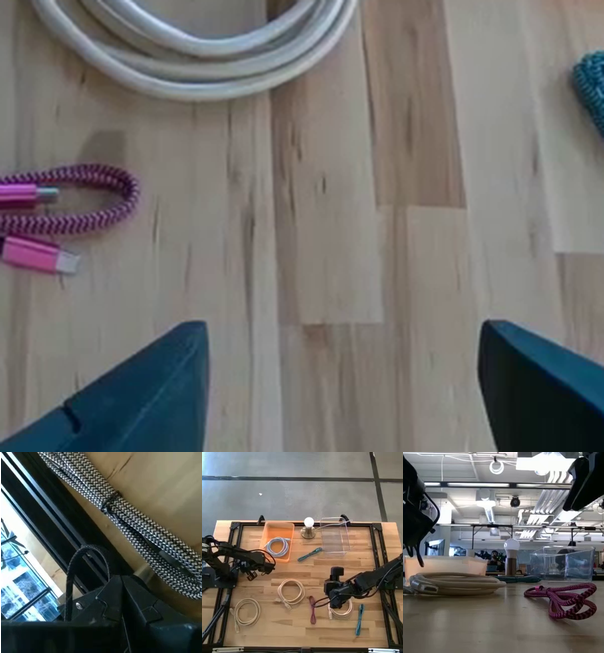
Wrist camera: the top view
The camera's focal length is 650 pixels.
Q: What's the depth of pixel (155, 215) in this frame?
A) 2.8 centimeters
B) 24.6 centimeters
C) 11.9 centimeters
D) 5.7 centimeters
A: B
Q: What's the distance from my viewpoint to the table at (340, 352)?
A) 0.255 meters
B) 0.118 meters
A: A
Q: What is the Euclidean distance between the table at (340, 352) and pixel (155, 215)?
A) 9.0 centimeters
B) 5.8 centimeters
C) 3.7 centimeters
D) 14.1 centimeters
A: A
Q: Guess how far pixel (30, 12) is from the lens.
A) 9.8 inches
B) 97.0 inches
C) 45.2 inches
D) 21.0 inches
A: A
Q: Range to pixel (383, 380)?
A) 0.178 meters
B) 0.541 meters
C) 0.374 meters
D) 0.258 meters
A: D
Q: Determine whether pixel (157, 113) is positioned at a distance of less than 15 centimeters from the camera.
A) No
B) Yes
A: A
